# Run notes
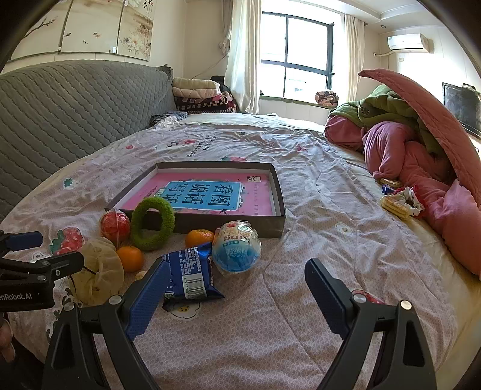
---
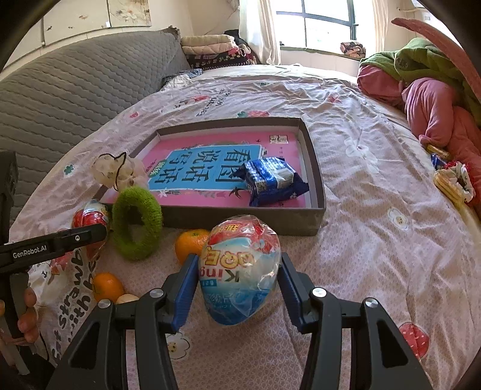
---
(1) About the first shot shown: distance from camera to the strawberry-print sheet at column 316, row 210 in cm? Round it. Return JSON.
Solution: {"value_cm": 32}
